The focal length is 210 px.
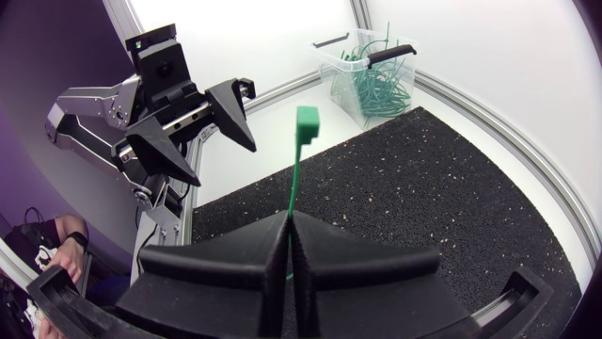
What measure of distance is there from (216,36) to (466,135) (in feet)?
2.424

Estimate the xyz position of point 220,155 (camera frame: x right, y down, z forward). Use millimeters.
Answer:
(-205, -9, 590)

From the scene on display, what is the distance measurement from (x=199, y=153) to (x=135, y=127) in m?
0.514

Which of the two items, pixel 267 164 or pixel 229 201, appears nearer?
pixel 229 201

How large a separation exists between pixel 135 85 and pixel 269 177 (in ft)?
1.017

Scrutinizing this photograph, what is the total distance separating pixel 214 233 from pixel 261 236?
36.1cm

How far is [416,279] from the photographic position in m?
0.037

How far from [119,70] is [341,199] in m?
2.207

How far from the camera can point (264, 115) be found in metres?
0.675

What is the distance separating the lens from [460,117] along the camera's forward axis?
388 mm

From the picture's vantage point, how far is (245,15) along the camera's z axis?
21.82 inches

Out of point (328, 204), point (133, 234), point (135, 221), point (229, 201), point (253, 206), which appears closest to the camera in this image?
point (328, 204)

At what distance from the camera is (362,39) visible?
0.518 m

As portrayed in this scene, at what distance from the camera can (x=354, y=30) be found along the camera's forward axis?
536 mm

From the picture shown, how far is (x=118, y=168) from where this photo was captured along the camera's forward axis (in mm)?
147

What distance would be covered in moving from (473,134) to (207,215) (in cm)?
60.7

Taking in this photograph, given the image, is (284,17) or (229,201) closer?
(229,201)

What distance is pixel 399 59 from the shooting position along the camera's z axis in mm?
355

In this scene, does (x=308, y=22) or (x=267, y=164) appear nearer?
(x=267, y=164)

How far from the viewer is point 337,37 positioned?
545 mm

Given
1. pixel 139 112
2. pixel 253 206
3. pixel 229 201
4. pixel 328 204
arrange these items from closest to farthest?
pixel 139 112 < pixel 328 204 < pixel 253 206 < pixel 229 201

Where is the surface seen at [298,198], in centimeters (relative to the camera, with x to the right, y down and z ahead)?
(1.2, 7.0, 37.6)

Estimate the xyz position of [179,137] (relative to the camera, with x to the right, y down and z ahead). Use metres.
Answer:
(-0.112, -0.021, 0.190)
